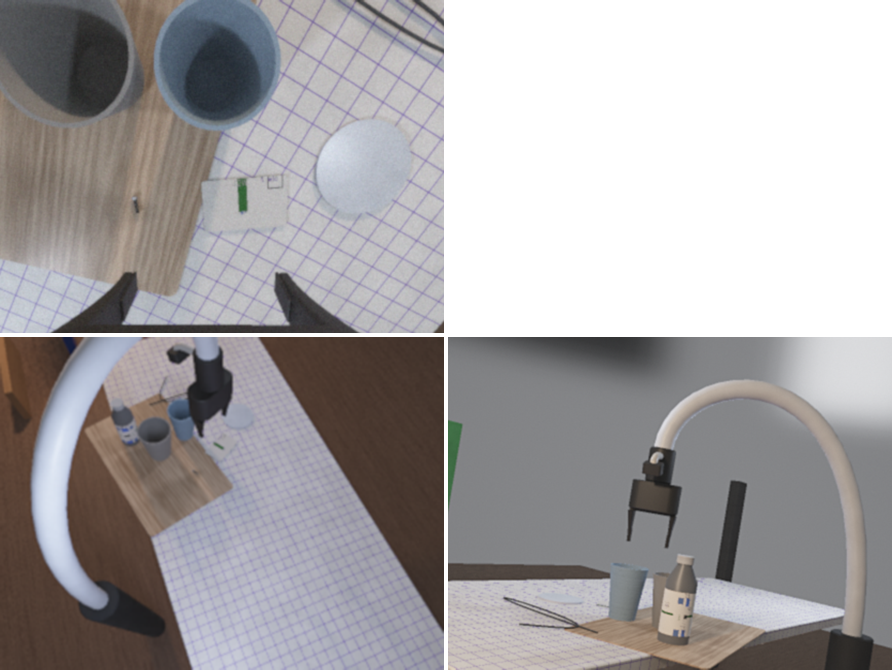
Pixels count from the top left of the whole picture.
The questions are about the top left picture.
Distance between end-effector fingertips and the cup at (217, 62), in cm?
19.3 centimeters
How big is the gap between the gripper tips and the bolt, in cm?
15.2 centimeters
Give the horizontal offset in the image from the fingertips to the coaster. In cm, please.
15.5 centimeters right
